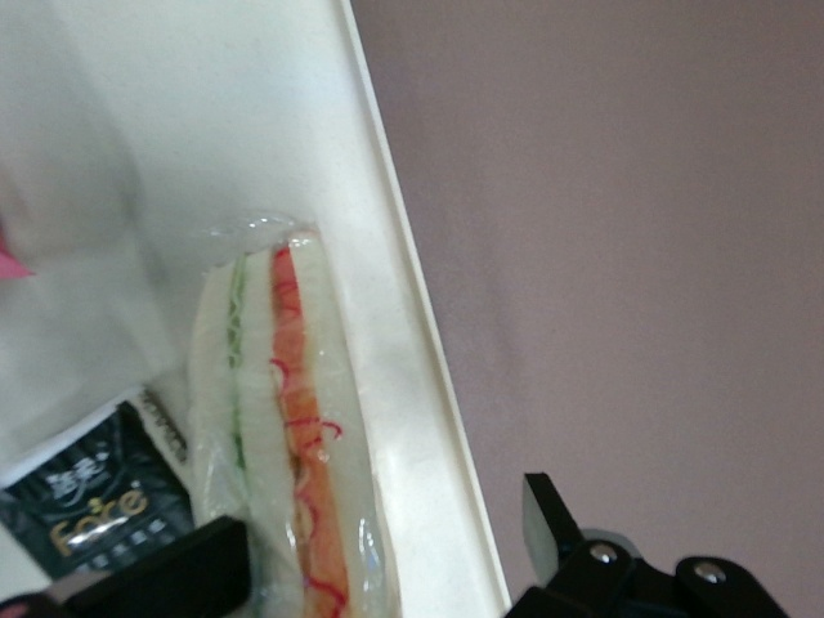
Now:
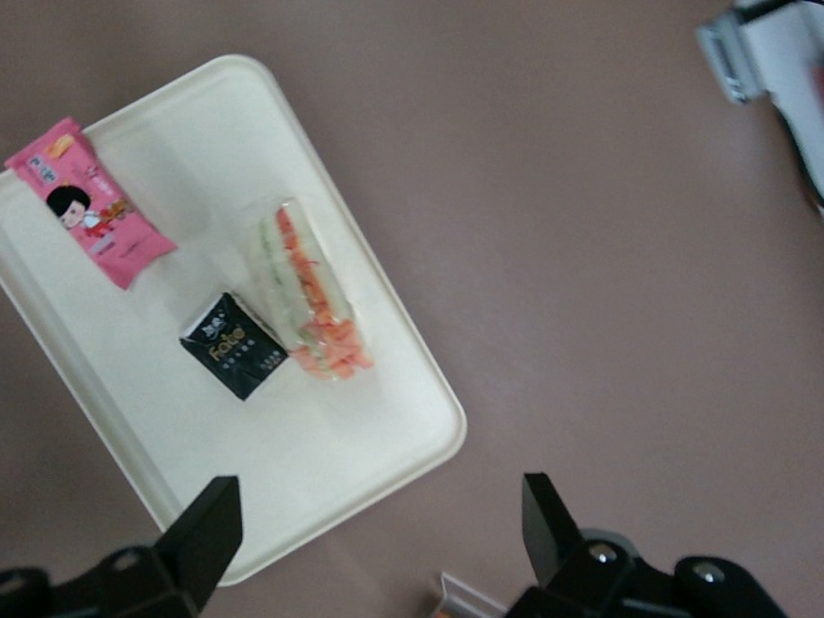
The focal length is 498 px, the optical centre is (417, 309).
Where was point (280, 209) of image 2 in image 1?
[283, 248]
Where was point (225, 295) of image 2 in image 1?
[124, 409]
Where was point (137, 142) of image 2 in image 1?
out of view
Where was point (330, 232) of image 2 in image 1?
[372, 310]
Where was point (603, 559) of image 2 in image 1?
on the gripper
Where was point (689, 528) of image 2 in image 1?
out of view
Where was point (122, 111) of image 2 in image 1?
out of view
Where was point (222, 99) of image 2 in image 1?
out of view
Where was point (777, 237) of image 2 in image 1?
out of view
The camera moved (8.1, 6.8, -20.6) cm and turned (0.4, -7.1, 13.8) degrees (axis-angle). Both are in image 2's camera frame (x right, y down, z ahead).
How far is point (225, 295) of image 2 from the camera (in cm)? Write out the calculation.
Same point in image 1: (124, 409)
Lens distortion: small
Without the rotation = (124, 409) rotated by (-0.4, 7.1, -13.8) degrees = (231, 463)
Disparity in y = 463 − 295 = 168 px
Pixels from centre = 463 − 309 = 154 px
Depth = (focal length × move down − pixels from centre × move ahead) / disparity = (498 × 6.8 − 154 × (-20.6)) / 168 = (3386.4 − (-3172.4)) / 168 = 6558.8 / 168 = 39.0 cm
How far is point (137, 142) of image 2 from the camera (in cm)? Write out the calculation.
Same point in image 1: out of view, so can't triangulate
Depth ≈ 40.0 cm
